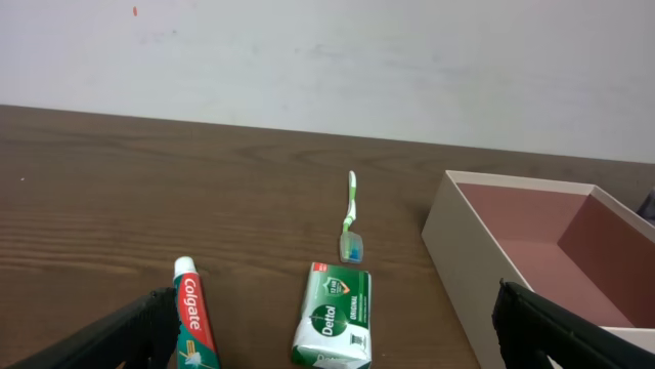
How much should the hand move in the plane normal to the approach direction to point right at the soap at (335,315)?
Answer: 0.4 cm to the right and 13.0 cm down
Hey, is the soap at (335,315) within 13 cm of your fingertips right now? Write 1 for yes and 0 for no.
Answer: 0
